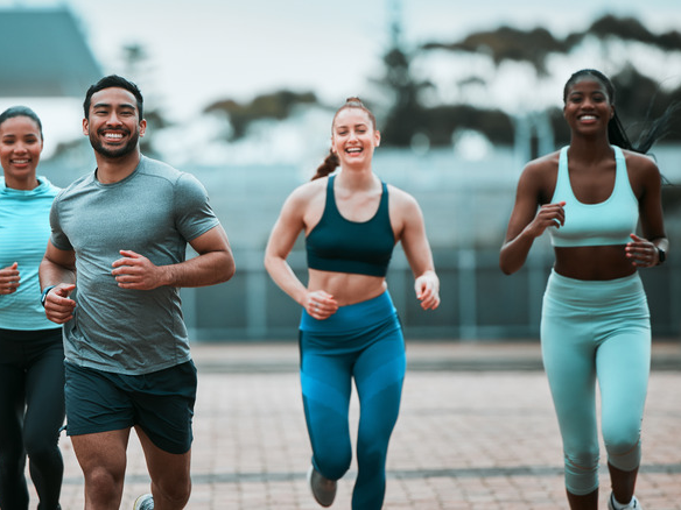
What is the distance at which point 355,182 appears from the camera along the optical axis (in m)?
5.02

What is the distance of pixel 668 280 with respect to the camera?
2457cm

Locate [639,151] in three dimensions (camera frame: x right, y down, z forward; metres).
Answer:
(1.49, -0.51, 5.19)

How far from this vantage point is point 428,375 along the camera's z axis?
52.9ft

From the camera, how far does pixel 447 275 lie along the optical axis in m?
24.8

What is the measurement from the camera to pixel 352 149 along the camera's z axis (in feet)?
16.3

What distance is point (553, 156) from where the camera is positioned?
491cm

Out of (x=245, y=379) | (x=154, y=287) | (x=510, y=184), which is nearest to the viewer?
(x=154, y=287)

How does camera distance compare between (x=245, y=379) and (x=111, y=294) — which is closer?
(x=111, y=294)

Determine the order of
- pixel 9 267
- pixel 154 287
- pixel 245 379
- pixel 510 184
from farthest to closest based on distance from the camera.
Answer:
pixel 510 184 → pixel 245 379 → pixel 9 267 → pixel 154 287

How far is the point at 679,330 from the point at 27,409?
72.2ft

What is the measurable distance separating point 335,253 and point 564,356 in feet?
3.81

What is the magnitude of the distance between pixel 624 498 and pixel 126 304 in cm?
239

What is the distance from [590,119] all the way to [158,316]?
2.15m

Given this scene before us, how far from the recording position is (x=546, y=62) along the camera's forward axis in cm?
4997

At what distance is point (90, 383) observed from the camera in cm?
409

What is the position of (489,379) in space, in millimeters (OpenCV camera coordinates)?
(2207, 1845, 15415)

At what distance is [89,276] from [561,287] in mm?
2128

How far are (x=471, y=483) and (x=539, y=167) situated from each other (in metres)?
2.76

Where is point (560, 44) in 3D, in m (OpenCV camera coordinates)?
(10.67, -10.23, 50.52)

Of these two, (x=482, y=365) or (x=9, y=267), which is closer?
(x=9, y=267)

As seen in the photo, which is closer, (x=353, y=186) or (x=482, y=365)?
(x=353, y=186)

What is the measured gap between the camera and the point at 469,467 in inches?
293
